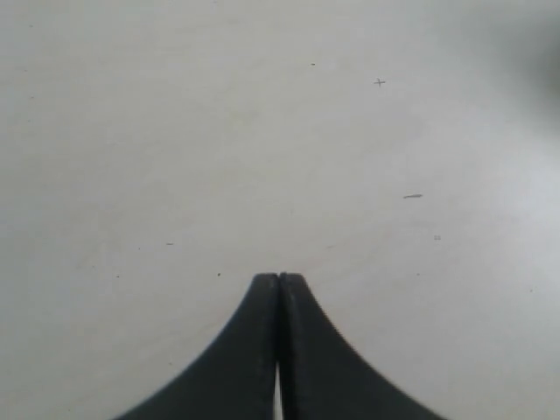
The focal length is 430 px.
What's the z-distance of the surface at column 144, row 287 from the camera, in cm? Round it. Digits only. 25
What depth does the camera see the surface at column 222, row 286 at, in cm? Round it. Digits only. 25
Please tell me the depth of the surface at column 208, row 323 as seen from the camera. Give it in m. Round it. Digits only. 0.24
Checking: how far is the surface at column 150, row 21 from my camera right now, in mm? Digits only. 360
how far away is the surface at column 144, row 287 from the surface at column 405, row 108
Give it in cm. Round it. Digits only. 23
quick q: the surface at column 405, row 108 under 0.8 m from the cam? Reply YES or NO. YES.
